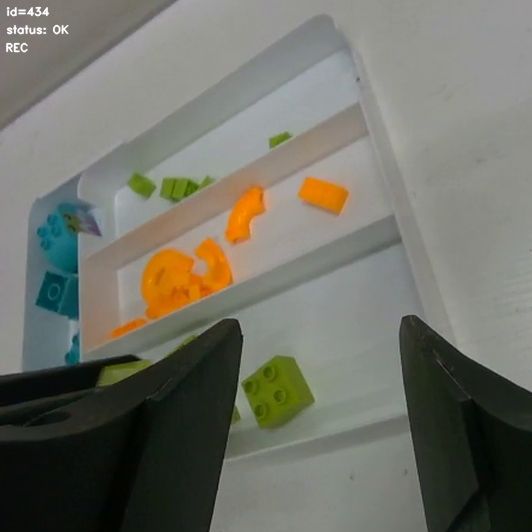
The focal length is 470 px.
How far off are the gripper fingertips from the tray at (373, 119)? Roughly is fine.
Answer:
18 centimetres, roughly.
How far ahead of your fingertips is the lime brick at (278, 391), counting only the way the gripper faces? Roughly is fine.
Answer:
Around 4 centimetres to go.
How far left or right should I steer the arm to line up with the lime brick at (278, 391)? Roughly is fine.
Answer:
For the lime brick at (278, 391): 3 centimetres to the left.
